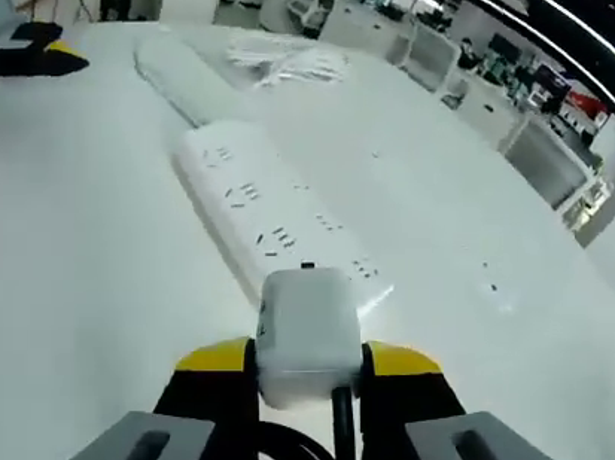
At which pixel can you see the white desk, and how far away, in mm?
(58, 285), 149 mm

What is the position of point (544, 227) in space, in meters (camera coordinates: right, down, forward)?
(0.518, 0.003, 0.548)

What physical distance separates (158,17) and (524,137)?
213.3 cm

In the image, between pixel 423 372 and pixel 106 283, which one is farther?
pixel 106 283

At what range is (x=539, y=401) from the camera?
0.245 meters

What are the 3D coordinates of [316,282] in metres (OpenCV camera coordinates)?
(0.003, 0.019, 0.115)

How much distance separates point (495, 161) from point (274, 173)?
0.664 m

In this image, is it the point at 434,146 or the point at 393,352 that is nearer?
the point at 393,352

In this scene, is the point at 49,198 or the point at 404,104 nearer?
the point at 49,198

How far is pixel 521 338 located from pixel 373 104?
462 millimetres

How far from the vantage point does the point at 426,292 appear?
10.98 inches

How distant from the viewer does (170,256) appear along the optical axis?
20.1cm

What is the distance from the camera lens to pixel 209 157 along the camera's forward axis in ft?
0.800

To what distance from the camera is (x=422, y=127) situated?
57.4 centimetres

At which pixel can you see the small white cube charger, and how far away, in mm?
[308, 335], 99 mm

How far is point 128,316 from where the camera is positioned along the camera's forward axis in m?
0.162

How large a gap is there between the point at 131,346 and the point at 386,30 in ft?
8.792

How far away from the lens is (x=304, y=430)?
16.2 cm

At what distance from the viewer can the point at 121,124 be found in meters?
0.261

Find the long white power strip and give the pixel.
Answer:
(271, 218)
